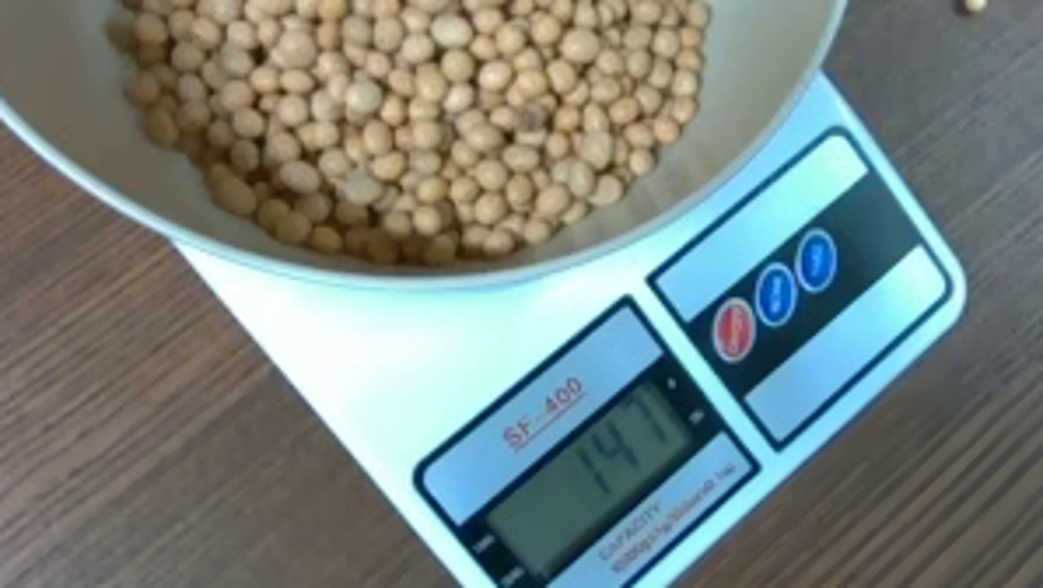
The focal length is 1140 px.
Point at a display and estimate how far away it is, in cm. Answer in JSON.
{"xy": [561, 505], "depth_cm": 27.0}
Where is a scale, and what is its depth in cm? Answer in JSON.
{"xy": [579, 414], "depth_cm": 27.2}
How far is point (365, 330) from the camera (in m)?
0.26
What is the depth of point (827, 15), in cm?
20.8
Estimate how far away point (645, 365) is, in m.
0.28
